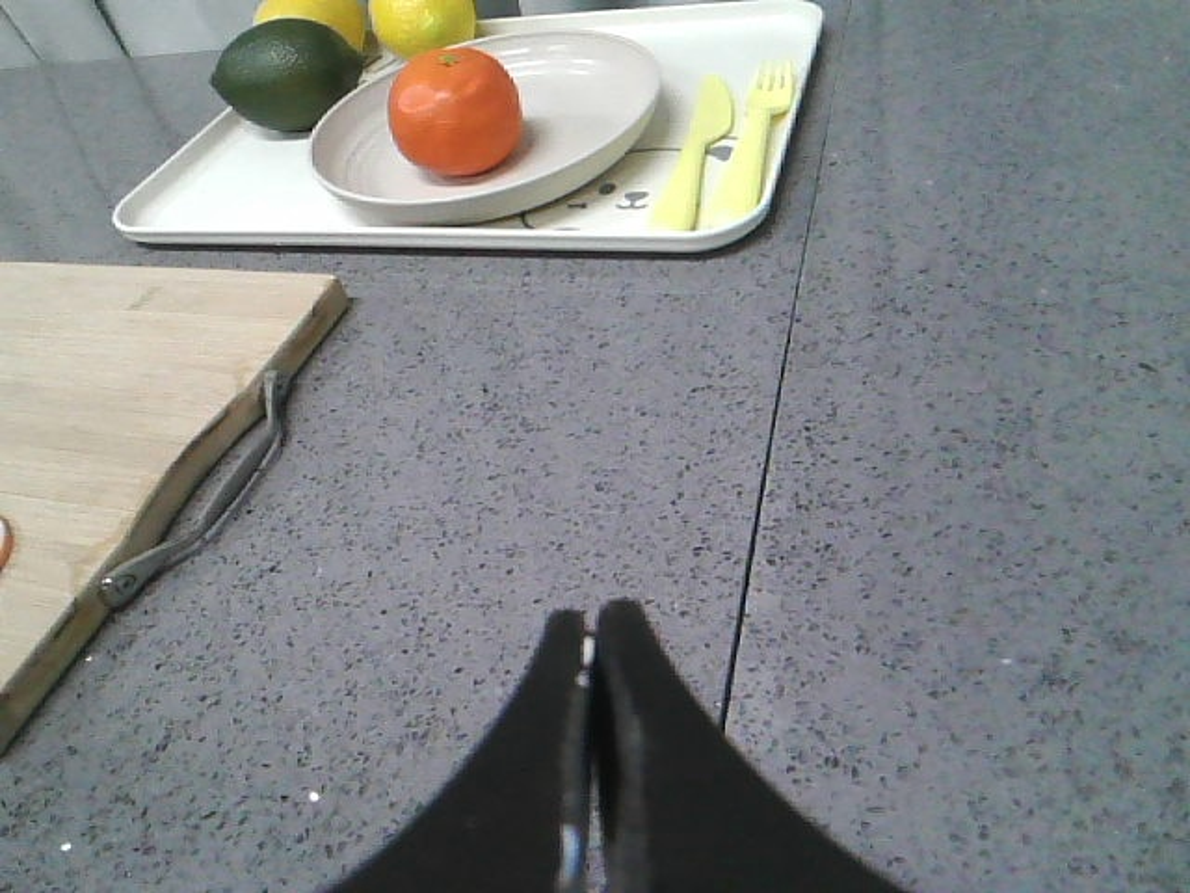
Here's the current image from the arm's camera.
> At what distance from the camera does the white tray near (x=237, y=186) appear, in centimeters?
about 55.4 cm
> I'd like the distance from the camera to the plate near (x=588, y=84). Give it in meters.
about 0.571 m
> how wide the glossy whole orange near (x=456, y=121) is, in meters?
about 0.068 m
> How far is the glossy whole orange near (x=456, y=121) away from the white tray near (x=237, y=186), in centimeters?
about 16.9 cm
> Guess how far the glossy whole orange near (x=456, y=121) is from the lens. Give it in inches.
about 18.4 in
